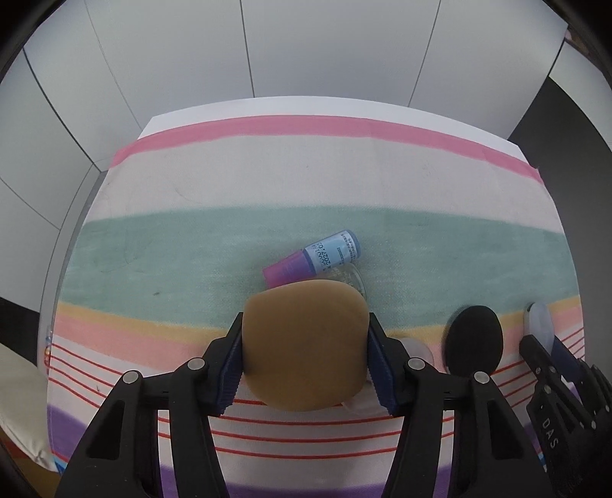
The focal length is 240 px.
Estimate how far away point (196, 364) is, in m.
0.07
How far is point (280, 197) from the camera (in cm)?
16.3
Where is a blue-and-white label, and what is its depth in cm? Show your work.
Pixel: (336, 249)
Endpoints: (311, 261), (355, 243)
Apparent size = √((355 - 311)² + (261 - 243)²) = 48 px
True size ≈ 2.8 cm
Depth = focal length · true size / apparent size = 240 · 2.8 / 48 = 14.0 cm
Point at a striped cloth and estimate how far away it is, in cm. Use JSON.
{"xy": [455, 223], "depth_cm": 15.8}
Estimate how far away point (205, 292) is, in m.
0.14
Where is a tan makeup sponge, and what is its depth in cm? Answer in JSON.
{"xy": [305, 332], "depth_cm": 9.4}
